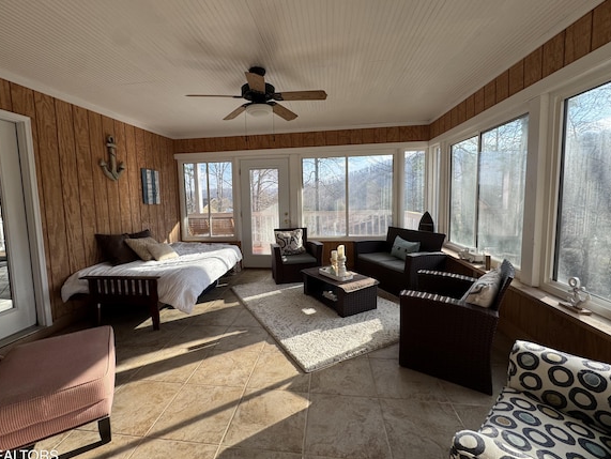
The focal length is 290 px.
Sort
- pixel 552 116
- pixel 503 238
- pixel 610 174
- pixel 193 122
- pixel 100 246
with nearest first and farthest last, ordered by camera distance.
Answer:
pixel 610 174
pixel 552 116
pixel 503 238
pixel 100 246
pixel 193 122

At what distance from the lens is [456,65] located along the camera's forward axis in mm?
2784

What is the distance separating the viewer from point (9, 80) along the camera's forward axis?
97.7 inches

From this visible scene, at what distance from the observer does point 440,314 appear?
2129 millimetres

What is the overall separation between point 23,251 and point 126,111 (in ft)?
7.10

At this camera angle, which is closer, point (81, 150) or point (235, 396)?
point (235, 396)

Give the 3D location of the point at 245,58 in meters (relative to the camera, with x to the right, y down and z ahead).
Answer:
(-0.52, -1.46, 2.40)

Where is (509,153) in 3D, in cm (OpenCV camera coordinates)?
(195, -73, 285)

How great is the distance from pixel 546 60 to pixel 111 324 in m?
4.69

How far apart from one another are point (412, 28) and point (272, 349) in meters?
2.80

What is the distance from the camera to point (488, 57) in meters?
2.61

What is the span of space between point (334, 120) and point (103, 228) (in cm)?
368

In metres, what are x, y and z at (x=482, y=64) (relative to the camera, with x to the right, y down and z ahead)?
(1.65, -1.56, 2.77)

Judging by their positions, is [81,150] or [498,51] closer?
[498,51]

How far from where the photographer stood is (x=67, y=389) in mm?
1439

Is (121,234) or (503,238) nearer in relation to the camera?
(503,238)

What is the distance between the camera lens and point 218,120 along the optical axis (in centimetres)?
438

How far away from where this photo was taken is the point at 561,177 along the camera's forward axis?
230 centimetres

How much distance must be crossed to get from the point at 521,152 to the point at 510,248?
91 centimetres

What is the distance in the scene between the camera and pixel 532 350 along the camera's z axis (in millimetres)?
1457

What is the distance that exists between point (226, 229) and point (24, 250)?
303 cm

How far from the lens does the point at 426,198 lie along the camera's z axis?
491 centimetres

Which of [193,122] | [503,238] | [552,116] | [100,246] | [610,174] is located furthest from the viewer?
[193,122]
